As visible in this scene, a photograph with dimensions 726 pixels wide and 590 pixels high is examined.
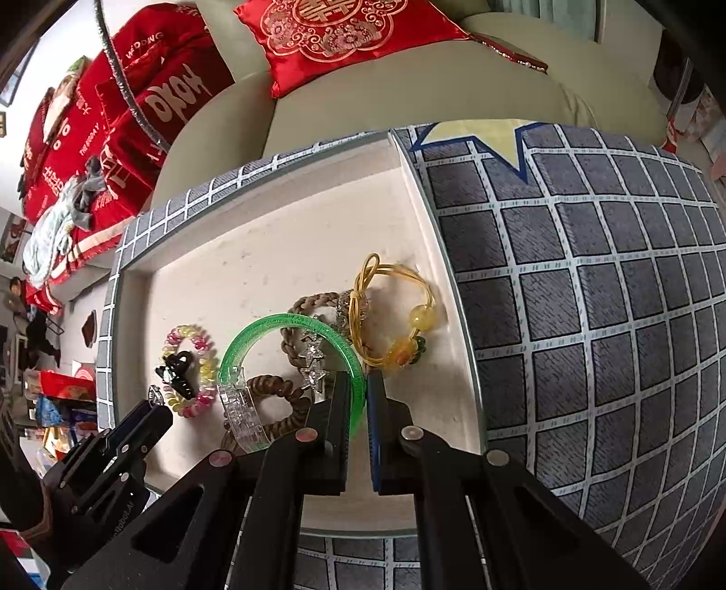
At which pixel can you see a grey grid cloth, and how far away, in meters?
(590, 318), 0.115 meters

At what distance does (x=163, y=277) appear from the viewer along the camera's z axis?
0.749ft

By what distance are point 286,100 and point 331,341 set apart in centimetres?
52.8

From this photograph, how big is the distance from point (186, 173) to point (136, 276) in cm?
24.1

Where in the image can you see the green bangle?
(254, 336)

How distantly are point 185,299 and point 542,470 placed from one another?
0.28 metres

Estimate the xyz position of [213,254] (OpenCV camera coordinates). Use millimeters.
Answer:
(-117, -46, 207)

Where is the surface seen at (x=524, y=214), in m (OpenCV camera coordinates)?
(0.103, -0.058, 0.140)

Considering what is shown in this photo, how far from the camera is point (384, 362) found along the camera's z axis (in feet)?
0.43

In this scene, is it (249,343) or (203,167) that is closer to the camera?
(249,343)

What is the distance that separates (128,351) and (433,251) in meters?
0.29

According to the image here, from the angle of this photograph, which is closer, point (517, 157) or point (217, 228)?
point (517, 157)

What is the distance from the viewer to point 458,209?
154mm

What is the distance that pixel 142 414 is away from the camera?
14.4 cm

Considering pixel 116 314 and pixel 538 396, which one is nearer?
pixel 538 396

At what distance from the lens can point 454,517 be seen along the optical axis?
44mm

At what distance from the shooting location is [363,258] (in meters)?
0.16

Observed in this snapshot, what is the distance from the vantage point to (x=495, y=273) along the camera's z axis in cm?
14.0

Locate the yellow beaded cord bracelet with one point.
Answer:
[399,313]

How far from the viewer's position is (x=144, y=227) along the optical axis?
27.5 centimetres

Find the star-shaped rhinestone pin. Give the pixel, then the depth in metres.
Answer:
(313,355), 0.146 metres
